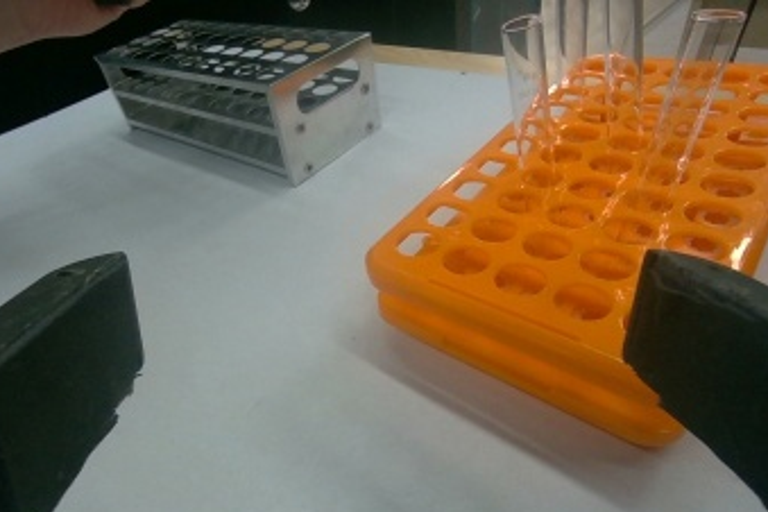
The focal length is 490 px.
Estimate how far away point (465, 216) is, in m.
0.213
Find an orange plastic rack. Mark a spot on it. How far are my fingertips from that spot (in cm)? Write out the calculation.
Where the fingertips would meet: pixel (384, 300), depth ~ 11.2 cm
Orange plastic rack: pixel (504, 266), depth ~ 18.5 cm
Ahead = object depth - fingertip depth = 18.5 - 11.2 = 7.3 cm
Right of the fingertips ~ 5.1 cm
Down from the fingertips ~ -0.9 cm
Total distance = sqrt(ahead**2 + right**2 + down**2) = sqrt(7.3**2 + 5.1**2 + (-0.9)**2) = 9.0 cm
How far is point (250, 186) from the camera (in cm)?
36.5
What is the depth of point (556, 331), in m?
0.159
